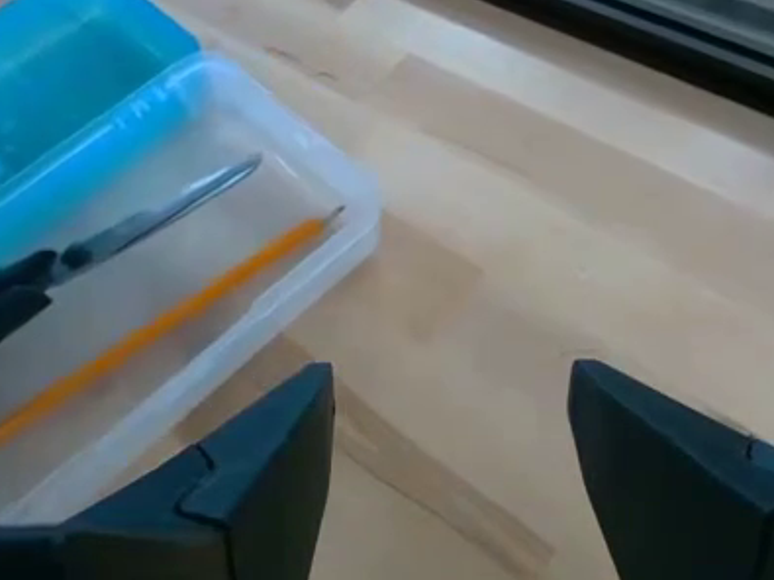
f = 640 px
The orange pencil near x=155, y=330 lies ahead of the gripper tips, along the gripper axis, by 15.4 centimetres.
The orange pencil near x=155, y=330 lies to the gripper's left.
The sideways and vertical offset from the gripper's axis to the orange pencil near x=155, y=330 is 11.8 centimetres to the left and 5.7 centimetres down.
